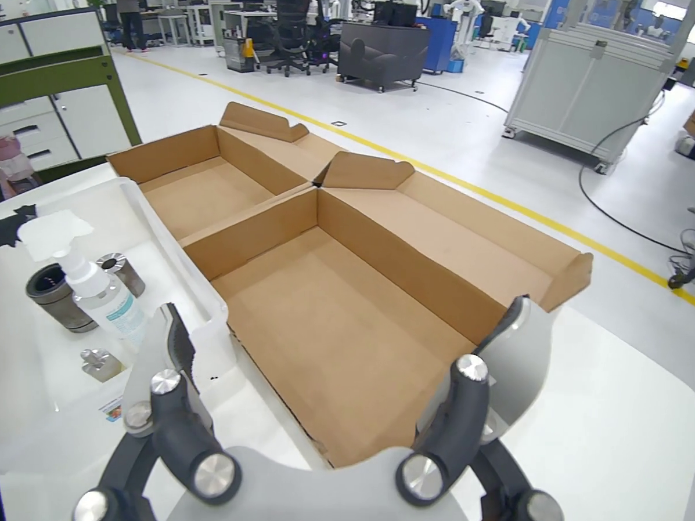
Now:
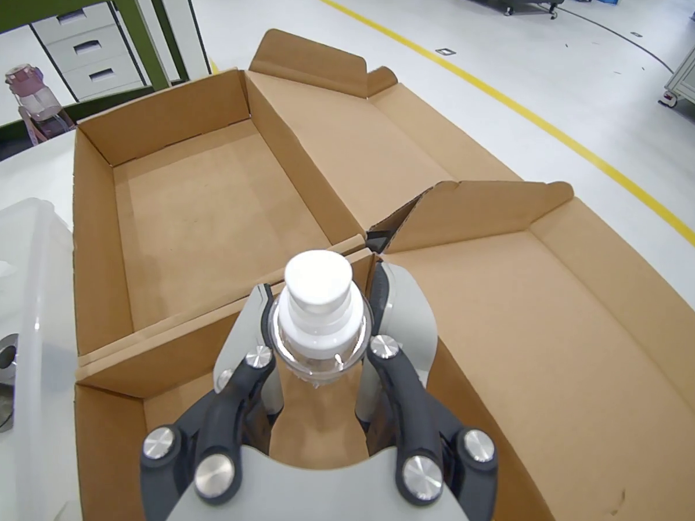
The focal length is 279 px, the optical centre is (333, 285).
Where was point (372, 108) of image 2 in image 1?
[297, 147]
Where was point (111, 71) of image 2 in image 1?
[48, 151]
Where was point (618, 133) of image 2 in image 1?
[475, 163]
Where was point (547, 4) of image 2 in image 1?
[409, 81]
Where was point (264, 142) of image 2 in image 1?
[234, 166]
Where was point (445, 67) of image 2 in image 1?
[341, 134]
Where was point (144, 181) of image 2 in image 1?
[154, 193]
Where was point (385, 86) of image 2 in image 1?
[302, 135]
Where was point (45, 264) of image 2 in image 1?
[147, 200]
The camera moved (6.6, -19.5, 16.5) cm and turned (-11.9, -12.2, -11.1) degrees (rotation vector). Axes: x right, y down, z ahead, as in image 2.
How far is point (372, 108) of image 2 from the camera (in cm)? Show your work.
In image 1: (297, 147)
Lens distortion: small
Corrected for the turn = (297, 147) rotated by (11.9, 12.2, 11.1) degrees = (393, 65)
Disparity in y = 65 − 108 = -43 px
Pixels from centre = 65 − 285 = -220 px
Depth = (focal length × move down − pixels from centre × move ahead) / disparity = (279 × (-19.5) − (-220) × 16.5) / (-43) = (-5440.5 − (-3630)) / (-43) = -1810.5 / (-43) = 42.1 cm
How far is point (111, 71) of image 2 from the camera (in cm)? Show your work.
In image 1: (48, 151)
Lens distortion: too large to triangulate
Depth by eye ≈ 133.7 cm
